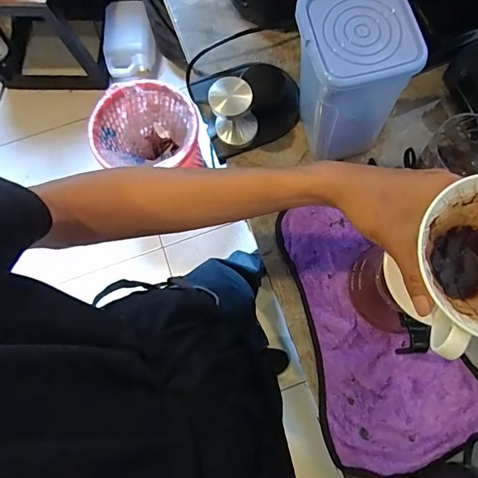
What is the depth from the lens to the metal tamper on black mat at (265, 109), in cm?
52.4
